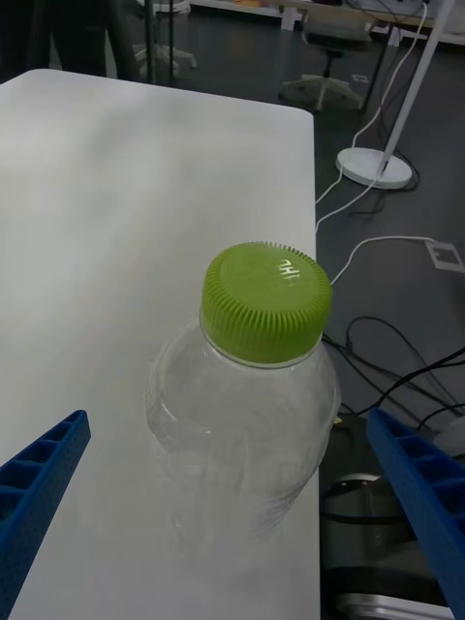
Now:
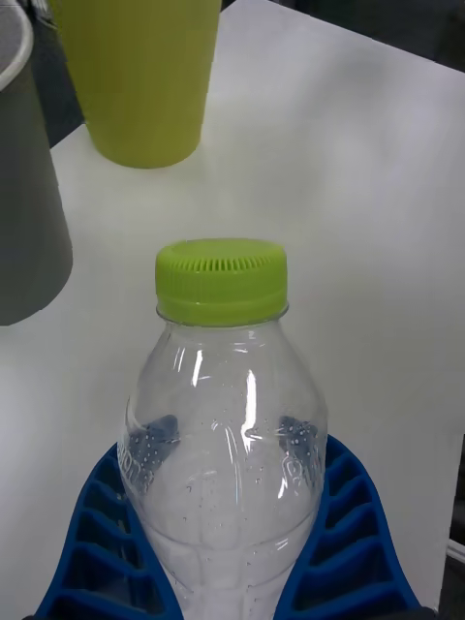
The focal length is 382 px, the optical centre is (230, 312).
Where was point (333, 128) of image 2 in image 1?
[127, 159]
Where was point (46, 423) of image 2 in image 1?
out of view
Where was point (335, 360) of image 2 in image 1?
[122, 411]
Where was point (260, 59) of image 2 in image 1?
[44, 114]
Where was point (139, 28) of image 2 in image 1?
out of view
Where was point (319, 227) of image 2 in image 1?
[105, 254]
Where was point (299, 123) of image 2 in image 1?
[87, 160]
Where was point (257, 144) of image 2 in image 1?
[30, 186]
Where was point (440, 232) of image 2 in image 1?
[255, 232]
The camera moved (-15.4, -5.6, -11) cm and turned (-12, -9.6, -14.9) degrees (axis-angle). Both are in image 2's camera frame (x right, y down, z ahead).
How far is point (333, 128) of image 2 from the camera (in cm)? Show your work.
Same point in image 1: (127, 159)
Lens distortion: small
With the camera's turn undone = (127, 159) rotated by (12, 9.6, 14.9) degrees = (242, 46)
Parallax in x = 242 - 333 = -91 px
Pixels from centre = 242 - 230 = 12 px
Depth = (focal length × move right - pixels from centre × move ahead) / parallax = (382 × (-15.4) - 12 × (-11)) / (-91) = (-5882.8 - (-132)) / (-91) = -5750.8 / (-91) = 63.2 cm
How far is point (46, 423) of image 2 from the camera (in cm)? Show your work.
Same point in image 1: out of view, so can't triangulate
Depth by eye ≈ 34.2 cm
